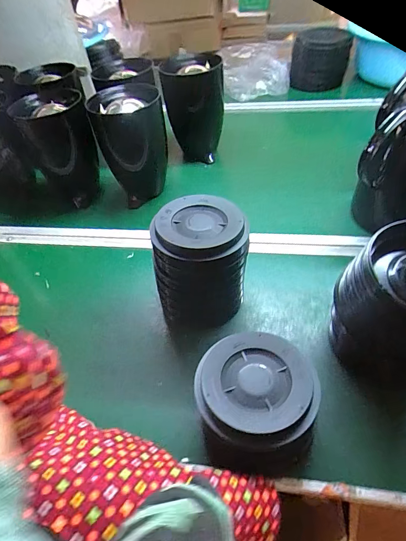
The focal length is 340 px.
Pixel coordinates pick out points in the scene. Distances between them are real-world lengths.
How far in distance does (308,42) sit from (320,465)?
39.63 inches

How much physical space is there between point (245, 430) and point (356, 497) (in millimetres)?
145

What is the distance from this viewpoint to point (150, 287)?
21.28 inches

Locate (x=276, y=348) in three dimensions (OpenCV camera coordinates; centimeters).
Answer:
(7.9, 8.4, 36.2)

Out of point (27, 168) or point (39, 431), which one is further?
point (27, 168)

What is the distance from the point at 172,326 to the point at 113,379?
0.107 m

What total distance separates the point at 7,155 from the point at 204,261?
1.729 feet

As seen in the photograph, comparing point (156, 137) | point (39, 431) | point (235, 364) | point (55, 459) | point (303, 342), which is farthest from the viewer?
point (156, 137)

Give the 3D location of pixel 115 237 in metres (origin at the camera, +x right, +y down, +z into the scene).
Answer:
(-0.162, -0.060, 0.625)

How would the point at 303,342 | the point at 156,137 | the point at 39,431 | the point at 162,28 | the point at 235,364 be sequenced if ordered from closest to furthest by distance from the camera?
the point at 39,431
the point at 235,364
the point at 303,342
the point at 156,137
the point at 162,28

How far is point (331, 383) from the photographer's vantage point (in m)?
0.417

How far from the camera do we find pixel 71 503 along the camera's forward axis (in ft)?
0.762

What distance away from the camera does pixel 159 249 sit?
0.400 meters

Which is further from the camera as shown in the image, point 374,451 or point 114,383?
point 114,383

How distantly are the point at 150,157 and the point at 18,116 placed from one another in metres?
0.239

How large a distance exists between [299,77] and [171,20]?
871 mm

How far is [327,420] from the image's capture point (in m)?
0.395

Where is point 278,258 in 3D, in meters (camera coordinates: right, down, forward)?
(0.125, -0.019, 0.560)

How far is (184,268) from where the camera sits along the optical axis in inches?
15.86

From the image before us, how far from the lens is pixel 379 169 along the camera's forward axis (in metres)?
0.521

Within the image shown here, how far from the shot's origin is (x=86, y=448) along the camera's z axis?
0.269 m

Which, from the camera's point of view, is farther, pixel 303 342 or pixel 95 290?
pixel 95 290

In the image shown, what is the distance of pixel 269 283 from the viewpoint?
52.9 cm
